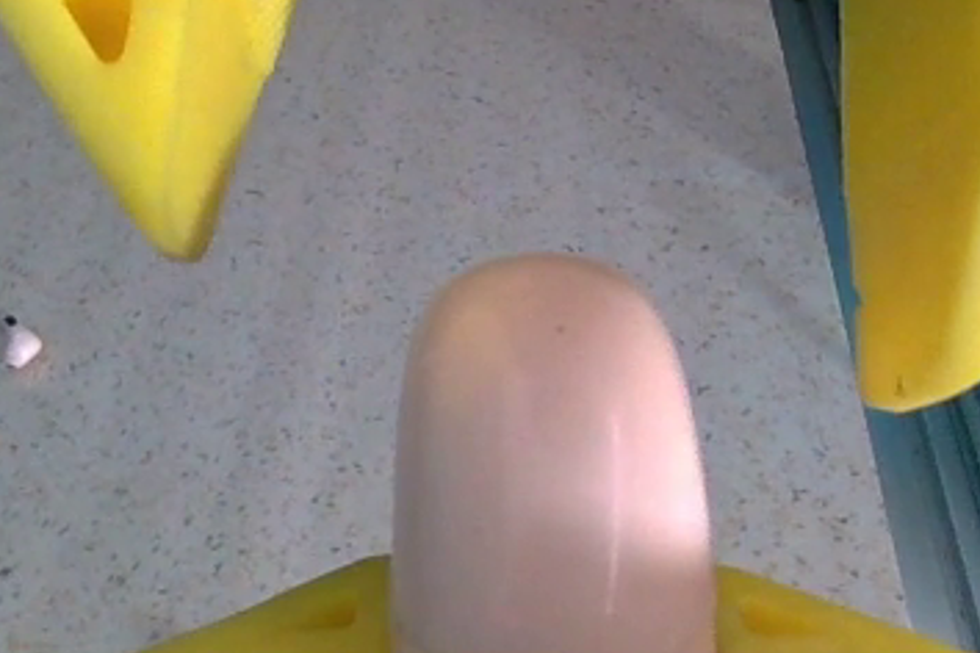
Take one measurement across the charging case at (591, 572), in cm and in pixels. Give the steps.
Actual span ≈ 1.9 cm
Opposite edges: (391, 572), (712, 572)
Apparent span = 712 - 391 = 321 px
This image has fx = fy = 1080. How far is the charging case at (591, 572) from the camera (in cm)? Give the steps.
Depth = focal length * actual span / apparent span = 1080 * 1.9 / 321 = 6.4 cm
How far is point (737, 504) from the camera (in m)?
0.364
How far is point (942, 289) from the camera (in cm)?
7.3
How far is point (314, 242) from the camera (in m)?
0.458
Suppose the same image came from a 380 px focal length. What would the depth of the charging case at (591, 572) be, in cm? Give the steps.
Depth = focal length * actual span / apparent span = 380 * 1.9 / 321 = 2.2 cm
